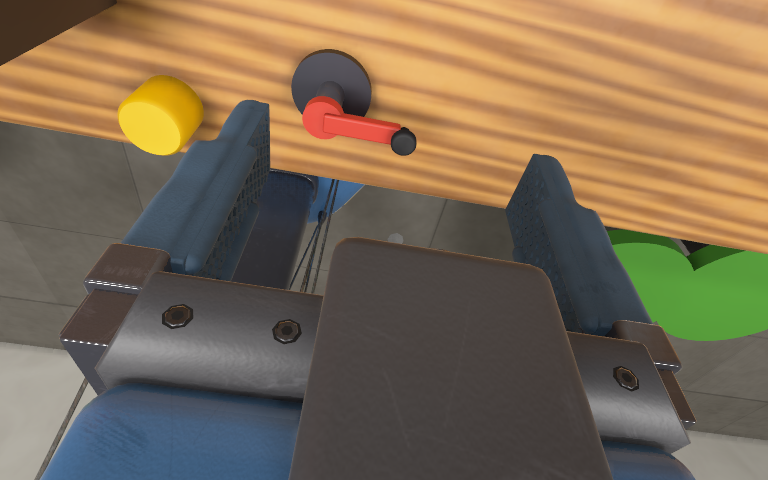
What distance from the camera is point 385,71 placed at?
19.12 inches

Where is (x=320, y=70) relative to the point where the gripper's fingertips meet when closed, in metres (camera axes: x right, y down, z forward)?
(-0.079, -0.166, 0.321)

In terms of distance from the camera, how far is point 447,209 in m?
1.61

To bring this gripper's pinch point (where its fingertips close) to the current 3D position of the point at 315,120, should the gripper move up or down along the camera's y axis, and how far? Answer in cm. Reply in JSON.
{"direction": "up", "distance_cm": 10.0}

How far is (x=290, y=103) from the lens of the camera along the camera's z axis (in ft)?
1.70

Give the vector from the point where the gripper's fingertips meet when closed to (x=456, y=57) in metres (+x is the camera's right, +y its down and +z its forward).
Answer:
(0.078, -0.179, 0.315)

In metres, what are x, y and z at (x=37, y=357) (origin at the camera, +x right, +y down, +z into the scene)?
(-2.069, 0.702, 2.456)

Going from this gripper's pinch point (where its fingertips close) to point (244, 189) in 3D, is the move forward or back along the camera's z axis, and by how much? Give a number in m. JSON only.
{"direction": "back", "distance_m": 0.029}

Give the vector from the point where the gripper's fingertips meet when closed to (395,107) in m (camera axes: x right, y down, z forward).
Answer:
(0.009, -0.136, 0.361)

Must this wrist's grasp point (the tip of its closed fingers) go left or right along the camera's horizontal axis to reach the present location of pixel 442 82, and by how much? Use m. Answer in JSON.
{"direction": "right", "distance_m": 0.065}

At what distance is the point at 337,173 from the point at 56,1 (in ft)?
1.11

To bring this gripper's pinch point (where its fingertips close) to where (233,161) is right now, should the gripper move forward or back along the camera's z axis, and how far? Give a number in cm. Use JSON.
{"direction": "back", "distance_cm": 4.0}

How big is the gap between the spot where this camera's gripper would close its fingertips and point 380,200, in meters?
1.45

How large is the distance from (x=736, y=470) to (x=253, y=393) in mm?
3879

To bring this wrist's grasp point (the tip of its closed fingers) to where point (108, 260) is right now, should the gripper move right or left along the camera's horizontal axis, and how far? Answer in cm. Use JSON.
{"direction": "left", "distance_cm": 6.0}

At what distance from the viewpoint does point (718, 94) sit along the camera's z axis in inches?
19.14

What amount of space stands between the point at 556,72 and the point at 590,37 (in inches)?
1.82

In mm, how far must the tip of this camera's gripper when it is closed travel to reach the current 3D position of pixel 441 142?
411

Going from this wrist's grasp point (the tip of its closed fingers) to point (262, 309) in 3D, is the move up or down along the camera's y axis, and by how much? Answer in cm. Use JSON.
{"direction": "down", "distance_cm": 4.2}

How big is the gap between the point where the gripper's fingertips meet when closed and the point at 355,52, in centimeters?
36.9
